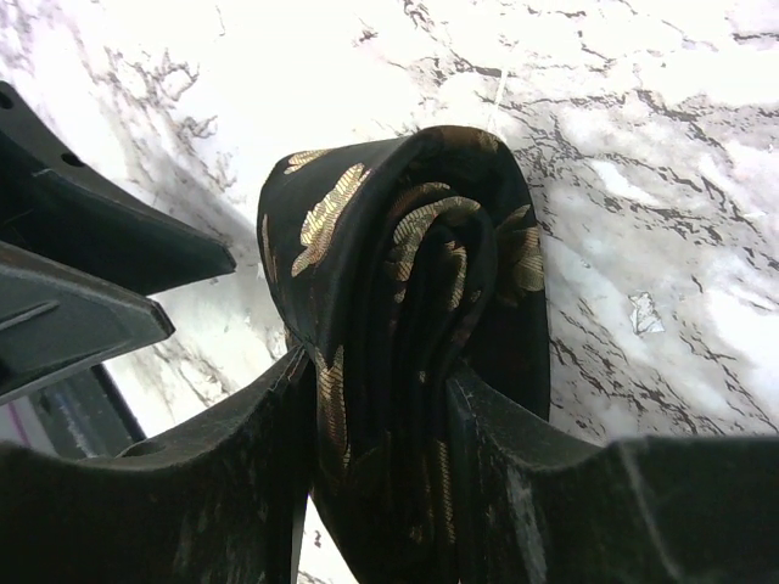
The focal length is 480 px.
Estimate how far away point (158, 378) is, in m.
0.30
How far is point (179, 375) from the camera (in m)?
0.28
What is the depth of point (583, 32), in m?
0.13
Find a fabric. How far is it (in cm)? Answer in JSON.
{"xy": [398, 243], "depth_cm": 10.3}
